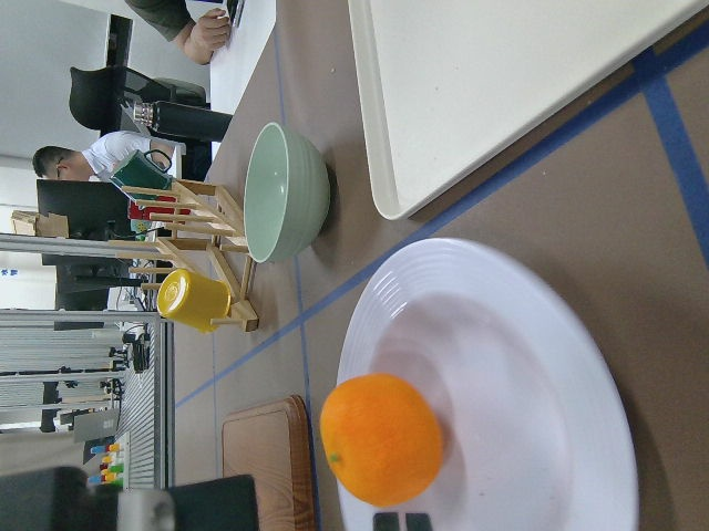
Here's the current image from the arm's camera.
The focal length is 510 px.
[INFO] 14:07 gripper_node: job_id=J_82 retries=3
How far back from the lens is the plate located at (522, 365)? 0.245 m.
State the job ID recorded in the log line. J_82
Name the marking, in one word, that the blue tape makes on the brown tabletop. Lines
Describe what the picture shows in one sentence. A sideways view of a brown tabletop marked with blue lines, holding an orange on a white plate, a pale green bowl, a white tray, a wooden board and a wooden rack with a yellow cup, with people and office equipment in the background.
